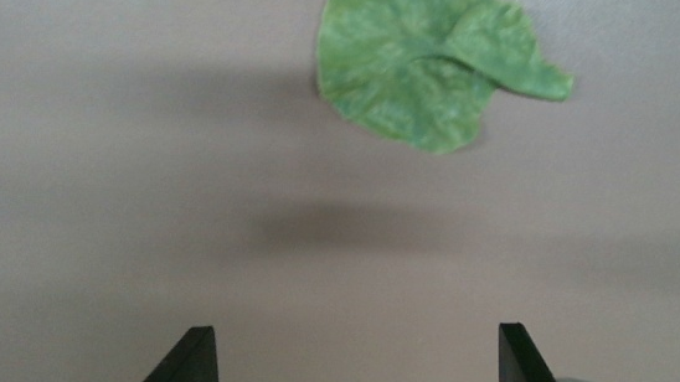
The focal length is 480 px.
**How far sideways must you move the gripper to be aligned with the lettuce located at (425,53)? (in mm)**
right by 32

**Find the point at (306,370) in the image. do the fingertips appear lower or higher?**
higher

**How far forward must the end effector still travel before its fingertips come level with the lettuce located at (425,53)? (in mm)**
125

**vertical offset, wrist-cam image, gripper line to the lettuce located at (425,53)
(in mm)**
up by 105

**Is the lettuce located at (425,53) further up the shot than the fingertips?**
yes

